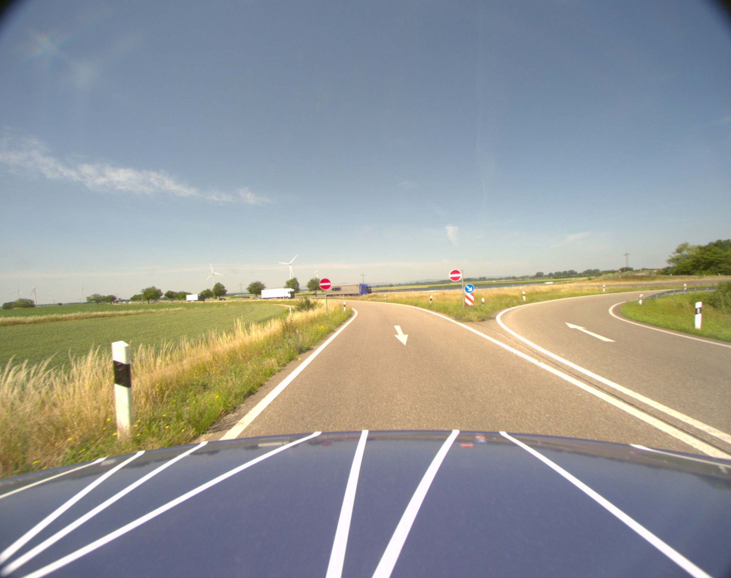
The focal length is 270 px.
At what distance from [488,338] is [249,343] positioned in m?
8.09

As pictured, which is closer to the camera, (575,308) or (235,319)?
(575,308)

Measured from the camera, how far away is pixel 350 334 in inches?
456

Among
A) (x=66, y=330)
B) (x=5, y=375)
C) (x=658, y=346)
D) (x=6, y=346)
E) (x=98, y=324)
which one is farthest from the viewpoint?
(x=98, y=324)

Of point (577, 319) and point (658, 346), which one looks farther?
point (577, 319)

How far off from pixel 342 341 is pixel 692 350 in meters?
10.1

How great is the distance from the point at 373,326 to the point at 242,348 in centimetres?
780

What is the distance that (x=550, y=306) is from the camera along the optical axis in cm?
2270

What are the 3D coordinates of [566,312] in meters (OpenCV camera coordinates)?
(13.55, 1.60, 18.05)

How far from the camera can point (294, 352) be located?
7199mm

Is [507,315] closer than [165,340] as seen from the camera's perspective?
Yes

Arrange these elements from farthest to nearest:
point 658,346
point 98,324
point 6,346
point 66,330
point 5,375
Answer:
1. point 98,324
2. point 66,330
3. point 6,346
4. point 5,375
5. point 658,346

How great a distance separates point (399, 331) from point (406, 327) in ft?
5.08

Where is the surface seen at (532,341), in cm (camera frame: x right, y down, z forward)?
(532, 167, 847)

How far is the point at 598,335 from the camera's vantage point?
9.67m

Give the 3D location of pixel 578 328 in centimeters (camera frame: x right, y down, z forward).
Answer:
(902, 168, 1131)

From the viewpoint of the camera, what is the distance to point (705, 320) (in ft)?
38.9

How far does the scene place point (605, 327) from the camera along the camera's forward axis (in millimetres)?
11526

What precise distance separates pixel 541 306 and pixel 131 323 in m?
43.6

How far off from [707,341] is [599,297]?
27718 mm

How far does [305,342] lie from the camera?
9.43 m

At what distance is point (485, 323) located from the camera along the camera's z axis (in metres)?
12.7

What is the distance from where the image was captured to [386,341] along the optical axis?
932 centimetres
